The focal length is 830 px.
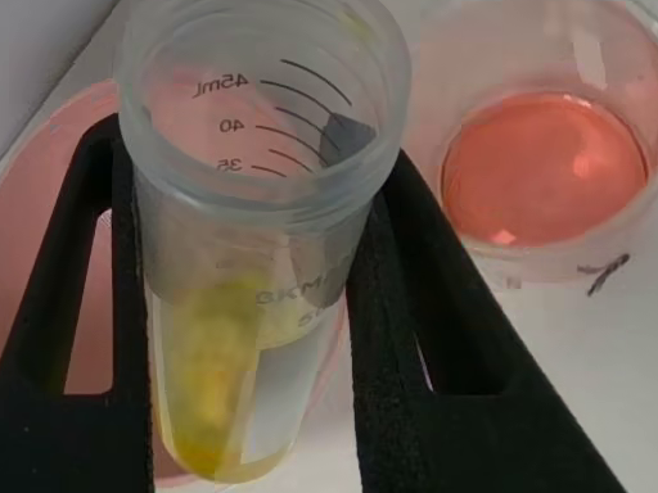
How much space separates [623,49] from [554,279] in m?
0.090

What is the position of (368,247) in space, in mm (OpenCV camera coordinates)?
(5, 0, 110)

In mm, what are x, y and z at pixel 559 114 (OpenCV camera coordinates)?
(85, -51, 334)

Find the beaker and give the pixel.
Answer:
(559, 123)

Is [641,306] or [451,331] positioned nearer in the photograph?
[451,331]

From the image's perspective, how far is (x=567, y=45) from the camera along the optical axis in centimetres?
33.6

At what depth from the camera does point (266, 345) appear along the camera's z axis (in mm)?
122

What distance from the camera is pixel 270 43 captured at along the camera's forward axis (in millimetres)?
117

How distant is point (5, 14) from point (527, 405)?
328mm

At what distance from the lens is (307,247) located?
0.104 metres

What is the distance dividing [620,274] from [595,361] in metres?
0.032

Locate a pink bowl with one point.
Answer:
[13,254]

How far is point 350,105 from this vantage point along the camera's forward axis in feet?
0.385

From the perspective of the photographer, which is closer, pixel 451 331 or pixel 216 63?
pixel 451 331

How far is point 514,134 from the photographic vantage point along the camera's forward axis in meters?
0.336

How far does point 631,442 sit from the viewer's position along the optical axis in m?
0.317

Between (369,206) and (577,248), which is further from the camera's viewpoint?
(577,248)

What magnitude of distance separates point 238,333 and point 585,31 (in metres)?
0.260

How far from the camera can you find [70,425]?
0.075 metres

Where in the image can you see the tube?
[225,356]
